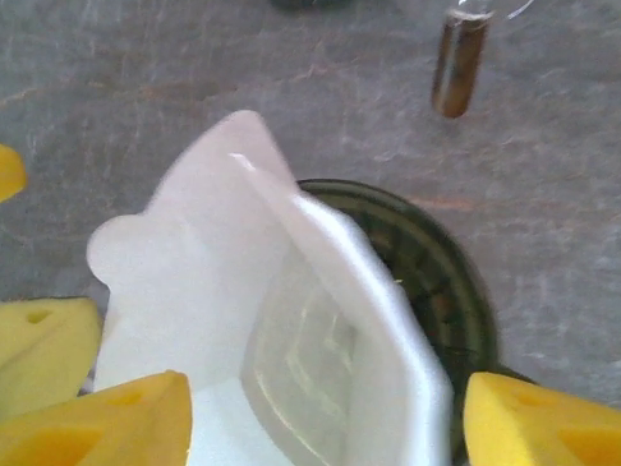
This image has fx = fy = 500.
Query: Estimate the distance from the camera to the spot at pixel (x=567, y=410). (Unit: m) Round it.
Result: 0.07 meters
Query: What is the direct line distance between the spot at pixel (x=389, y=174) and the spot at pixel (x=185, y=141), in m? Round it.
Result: 0.14 meters
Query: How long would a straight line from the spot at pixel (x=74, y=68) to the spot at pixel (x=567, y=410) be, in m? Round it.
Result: 0.40 meters
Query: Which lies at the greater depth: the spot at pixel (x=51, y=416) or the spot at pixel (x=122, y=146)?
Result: the spot at pixel (x=122, y=146)
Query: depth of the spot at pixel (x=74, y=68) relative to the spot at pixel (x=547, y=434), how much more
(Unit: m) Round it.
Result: 0.31 meters
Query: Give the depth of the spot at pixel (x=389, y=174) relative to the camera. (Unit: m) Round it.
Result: 0.32 meters
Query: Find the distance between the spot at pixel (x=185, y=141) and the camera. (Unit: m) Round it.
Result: 0.35 meters
